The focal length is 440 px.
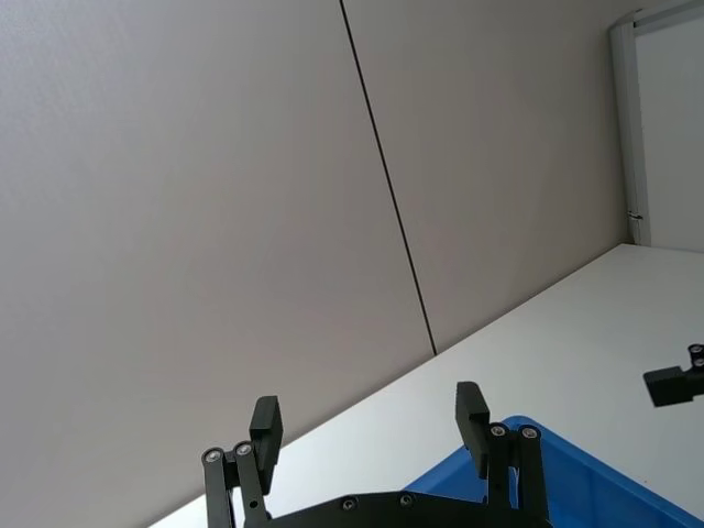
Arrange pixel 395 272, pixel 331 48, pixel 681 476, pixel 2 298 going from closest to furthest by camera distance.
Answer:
pixel 681 476
pixel 2 298
pixel 331 48
pixel 395 272

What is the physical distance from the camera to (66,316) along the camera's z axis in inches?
15.77

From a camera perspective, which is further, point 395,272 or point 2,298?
point 395,272

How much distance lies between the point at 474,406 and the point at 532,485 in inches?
1.29

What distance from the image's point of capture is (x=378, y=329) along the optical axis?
0.56 metres

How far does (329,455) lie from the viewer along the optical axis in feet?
1.56

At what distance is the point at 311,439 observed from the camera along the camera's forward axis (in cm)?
50.8

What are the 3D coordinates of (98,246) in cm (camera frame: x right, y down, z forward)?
(-24.0, -1.0, 40.5)

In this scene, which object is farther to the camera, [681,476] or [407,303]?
[407,303]

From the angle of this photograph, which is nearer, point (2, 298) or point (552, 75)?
point (2, 298)

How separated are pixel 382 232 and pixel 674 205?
48.7cm

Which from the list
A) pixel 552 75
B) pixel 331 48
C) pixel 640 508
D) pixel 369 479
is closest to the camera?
pixel 640 508

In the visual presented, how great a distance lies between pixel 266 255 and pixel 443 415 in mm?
268

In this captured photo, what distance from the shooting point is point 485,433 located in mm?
157

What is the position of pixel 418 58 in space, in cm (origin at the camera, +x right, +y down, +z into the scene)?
(8.0, -24.5, 53.2)

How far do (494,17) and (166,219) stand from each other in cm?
48.9

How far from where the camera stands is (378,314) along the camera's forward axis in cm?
56.0

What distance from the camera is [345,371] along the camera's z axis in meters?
0.55

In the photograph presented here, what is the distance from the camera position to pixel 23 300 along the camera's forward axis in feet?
1.26

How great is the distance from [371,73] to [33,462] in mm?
529

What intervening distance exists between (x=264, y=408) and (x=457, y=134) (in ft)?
1.61

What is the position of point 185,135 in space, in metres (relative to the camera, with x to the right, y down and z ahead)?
(-0.166, -0.120, 0.426)

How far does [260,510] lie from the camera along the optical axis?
0.14m
